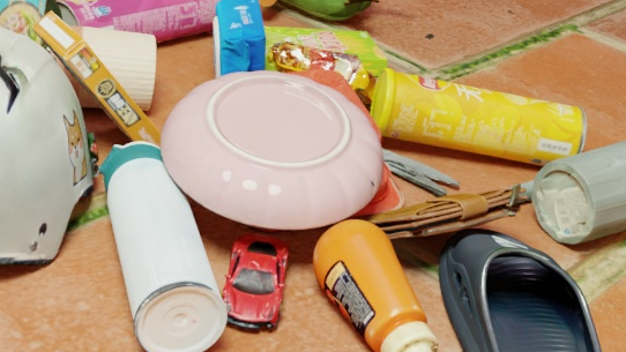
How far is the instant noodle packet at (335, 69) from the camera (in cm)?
114.2
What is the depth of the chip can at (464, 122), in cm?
109.0
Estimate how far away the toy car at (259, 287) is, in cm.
83.6
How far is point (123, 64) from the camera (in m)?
1.042
